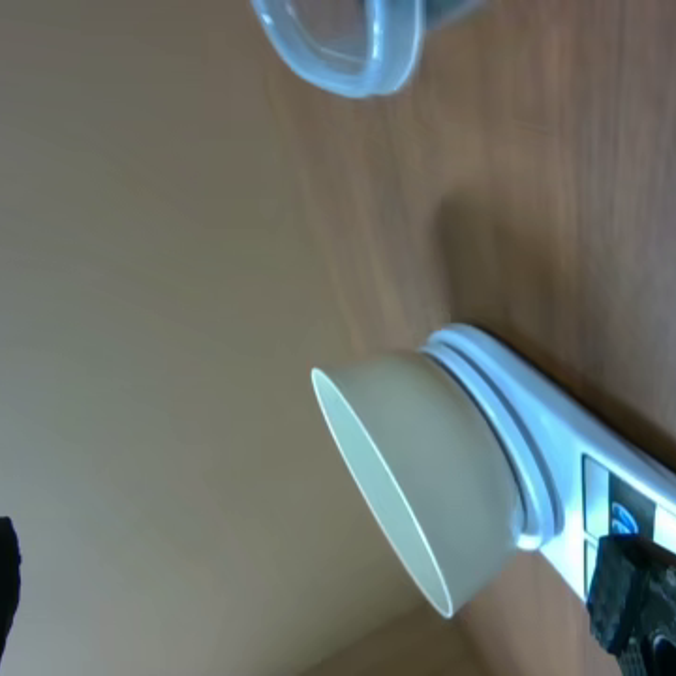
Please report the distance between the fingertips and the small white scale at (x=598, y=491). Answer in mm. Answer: The fingertips are 239 mm from the small white scale at (x=598, y=491).
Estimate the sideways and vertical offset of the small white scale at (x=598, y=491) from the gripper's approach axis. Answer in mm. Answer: Aligning the claw with the small white scale at (x=598, y=491) in the tool frame takes 134 mm to the right and 115 mm down.
